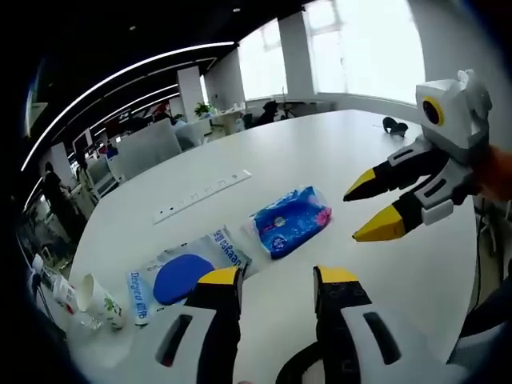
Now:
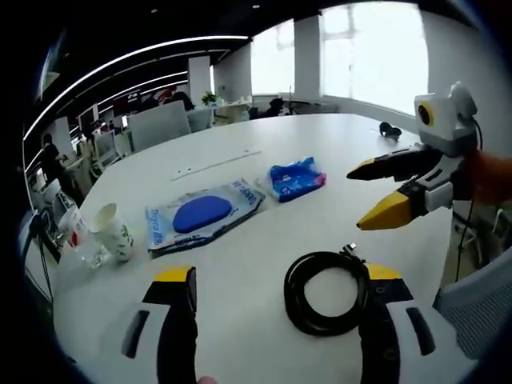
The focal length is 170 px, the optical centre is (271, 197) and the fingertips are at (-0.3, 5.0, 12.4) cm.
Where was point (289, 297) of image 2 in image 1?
out of view
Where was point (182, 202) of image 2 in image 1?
[162, 261]
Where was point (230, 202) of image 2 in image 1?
[212, 264]
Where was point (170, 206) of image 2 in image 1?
[149, 267]
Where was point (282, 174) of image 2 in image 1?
[274, 216]
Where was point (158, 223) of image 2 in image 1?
[140, 291]
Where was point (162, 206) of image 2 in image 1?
[143, 268]
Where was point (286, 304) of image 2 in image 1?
out of view
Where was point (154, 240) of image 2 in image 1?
[138, 313]
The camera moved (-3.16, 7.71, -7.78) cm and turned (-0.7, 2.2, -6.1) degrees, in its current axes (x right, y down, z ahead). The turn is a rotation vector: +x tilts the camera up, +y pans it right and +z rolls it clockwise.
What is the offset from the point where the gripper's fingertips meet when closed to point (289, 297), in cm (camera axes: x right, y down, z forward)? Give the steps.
In image 1: out of view, so can't triangulate
Estimated depth ≈ 16.1 cm
Right of the camera ≈ 1.9 cm
Down from the camera ≈ 10.8 cm
Offset = (right, down, depth) - fingertips = (1.9, 10.8, 16.1) - (-0.3, 5.0, 12.4) = (2.2, 5.8, 3.7) cm
If I closed now, would that point be between the fingertips? no
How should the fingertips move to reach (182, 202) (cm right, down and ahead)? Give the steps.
In image 1: (162, 261)
Lens distortion: too large to triangulate
Estimated depth ≈ 30.2 cm
Right of the camera ≈ -17.6 cm
Down from the camera ≈ 0.9 cm
Offset = (right, down, depth) - fingertips = (-17.6, 0.9, 30.2) - (-0.3, 5.0, 12.4) = (-17.3, -4.1, 17.8) cm
If I closed now, would that point be between the fingertips? no
